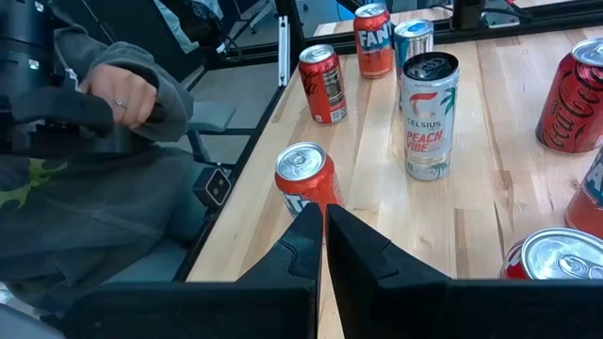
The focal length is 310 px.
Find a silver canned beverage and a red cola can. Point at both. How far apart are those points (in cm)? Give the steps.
Silver canned beverage: pixel (430, 70), depth ~ 31.5 cm
Red cola can: pixel (570, 123), depth ~ 34.6 cm
Offset across the image ~ 18.2 cm
Depth offset = 34.6 - 31.5 = 3.1 cm
Distance = sqrt(offset across the image**2 + depth offset**2) = sqrt(18.2**2 + 3.1**2) = 18.5 cm
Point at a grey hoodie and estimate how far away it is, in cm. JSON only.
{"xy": [87, 206], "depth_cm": 47.0}
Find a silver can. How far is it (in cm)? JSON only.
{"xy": [562, 250], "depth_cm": 19.3}
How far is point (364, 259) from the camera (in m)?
0.07
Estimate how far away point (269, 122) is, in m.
0.60
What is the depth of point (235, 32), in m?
3.54
